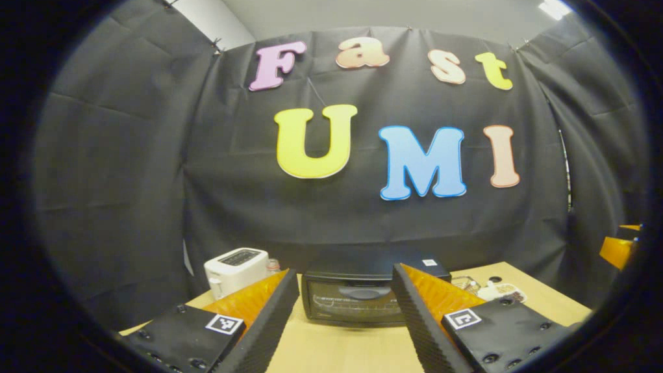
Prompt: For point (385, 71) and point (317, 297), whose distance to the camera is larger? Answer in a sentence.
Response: I'd go with point (385, 71).

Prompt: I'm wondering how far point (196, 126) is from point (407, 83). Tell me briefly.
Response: Around 1107 mm.

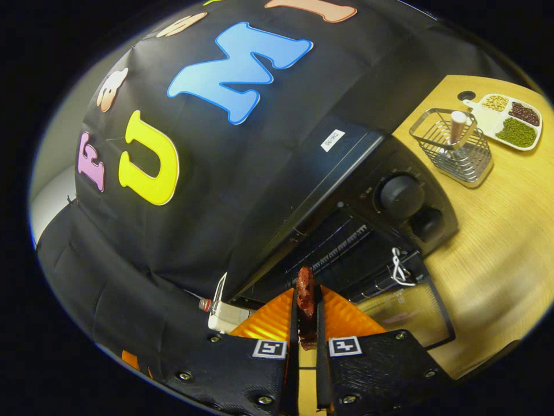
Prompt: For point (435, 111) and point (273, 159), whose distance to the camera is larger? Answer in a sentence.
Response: I'd go with point (273, 159).

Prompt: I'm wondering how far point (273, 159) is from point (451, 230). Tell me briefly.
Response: Around 435 mm.

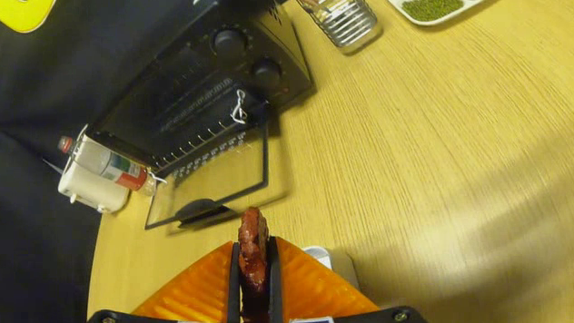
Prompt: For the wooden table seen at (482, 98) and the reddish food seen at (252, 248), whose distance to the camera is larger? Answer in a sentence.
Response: I'd go with the wooden table.

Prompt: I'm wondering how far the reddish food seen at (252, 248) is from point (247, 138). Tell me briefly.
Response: Around 264 mm.

